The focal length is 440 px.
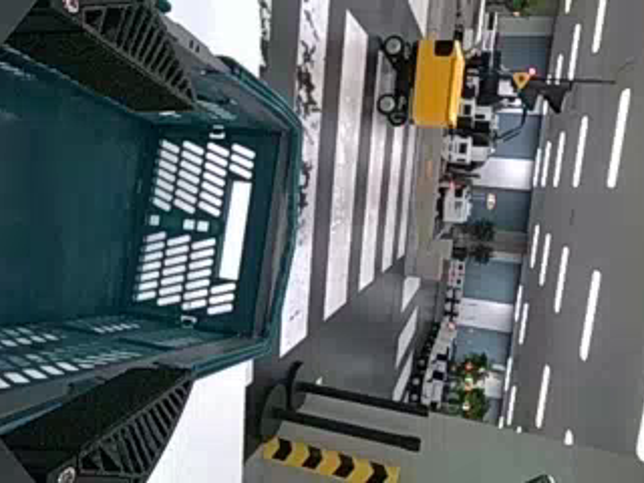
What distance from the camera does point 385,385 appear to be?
633.8 cm

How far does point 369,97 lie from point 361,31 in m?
0.57

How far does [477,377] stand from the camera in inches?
394.70

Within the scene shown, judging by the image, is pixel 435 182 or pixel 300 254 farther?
pixel 435 182

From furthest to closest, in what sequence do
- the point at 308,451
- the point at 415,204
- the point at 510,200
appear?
the point at 510,200, the point at 415,204, the point at 308,451

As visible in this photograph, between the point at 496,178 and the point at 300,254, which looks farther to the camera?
the point at 496,178

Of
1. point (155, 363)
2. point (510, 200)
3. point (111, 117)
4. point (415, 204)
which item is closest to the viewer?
point (155, 363)

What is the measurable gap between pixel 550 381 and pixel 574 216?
3000mm

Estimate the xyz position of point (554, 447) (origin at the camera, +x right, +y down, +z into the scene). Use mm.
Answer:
(1468, 1307, 2622)

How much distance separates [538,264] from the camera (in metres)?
10.64

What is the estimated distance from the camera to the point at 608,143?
18.843 ft

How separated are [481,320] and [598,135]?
28.094 ft

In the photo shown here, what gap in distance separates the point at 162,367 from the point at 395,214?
5.24m

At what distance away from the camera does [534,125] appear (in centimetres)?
1281.0

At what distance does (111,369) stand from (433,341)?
11.40 metres

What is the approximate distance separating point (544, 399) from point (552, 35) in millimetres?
10025

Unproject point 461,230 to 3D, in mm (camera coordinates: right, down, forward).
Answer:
(4452, -350, 13507)

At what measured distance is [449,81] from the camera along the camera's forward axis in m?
3.82

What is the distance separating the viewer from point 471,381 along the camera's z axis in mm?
9948

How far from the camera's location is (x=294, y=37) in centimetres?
233.6

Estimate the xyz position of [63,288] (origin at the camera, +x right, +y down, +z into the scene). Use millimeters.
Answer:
(-204, 38, 364)

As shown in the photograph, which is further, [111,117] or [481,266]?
[481,266]

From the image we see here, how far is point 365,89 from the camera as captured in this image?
11.911ft
